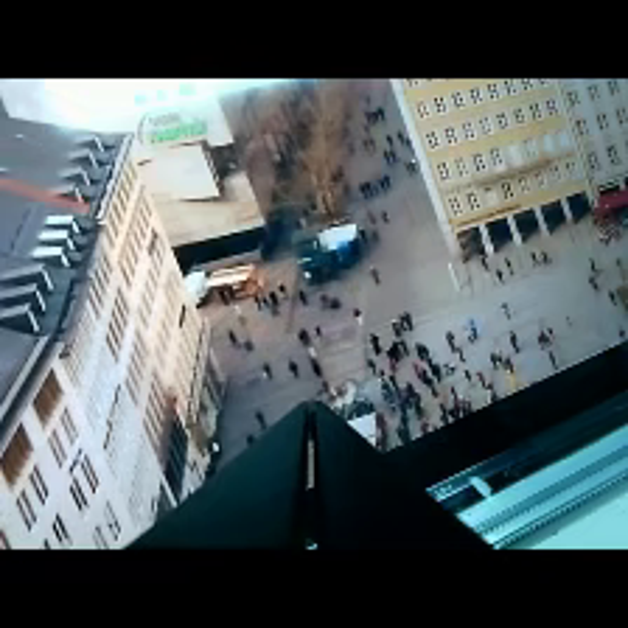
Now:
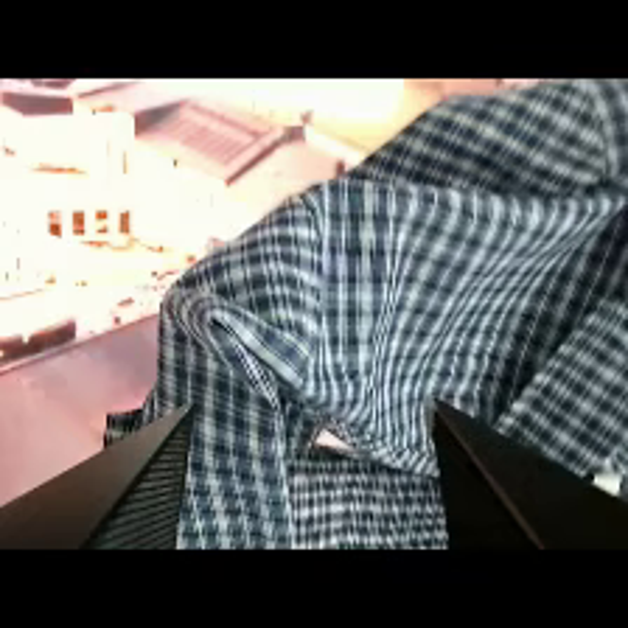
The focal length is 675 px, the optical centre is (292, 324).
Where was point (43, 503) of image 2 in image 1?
on the gripper
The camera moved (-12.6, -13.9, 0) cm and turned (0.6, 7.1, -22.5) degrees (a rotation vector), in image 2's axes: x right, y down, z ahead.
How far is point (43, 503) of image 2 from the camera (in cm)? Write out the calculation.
In image 1: it moves with the camera, so can't triangulate
Depth ≈ 11.1 cm
